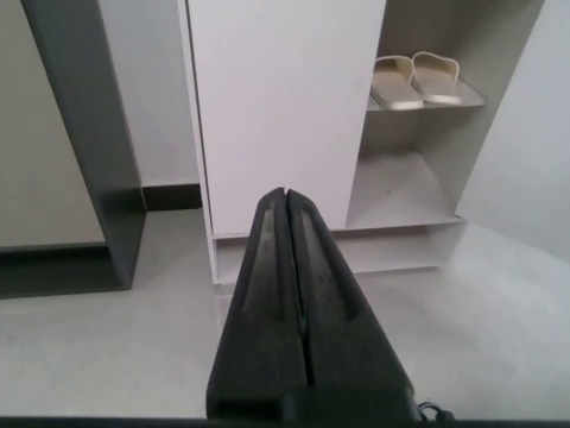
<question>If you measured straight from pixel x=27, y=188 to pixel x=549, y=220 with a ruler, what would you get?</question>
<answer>Approx. 796 mm.</answer>
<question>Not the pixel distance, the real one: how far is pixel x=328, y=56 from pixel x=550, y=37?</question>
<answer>Approx. 289 mm.</answer>
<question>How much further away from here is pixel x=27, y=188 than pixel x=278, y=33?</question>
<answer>Approx. 78 mm.</answer>
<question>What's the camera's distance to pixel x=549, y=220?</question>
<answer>Approx. 632 mm.</answer>
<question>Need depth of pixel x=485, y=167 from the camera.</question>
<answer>Approx. 651 mm.</answer>
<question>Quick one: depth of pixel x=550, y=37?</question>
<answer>Approx. 526 mm.</answer>
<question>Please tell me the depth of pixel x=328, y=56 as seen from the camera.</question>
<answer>Approx. 491 mm.</answer>
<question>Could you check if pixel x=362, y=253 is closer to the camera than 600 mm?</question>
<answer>No.</answer>
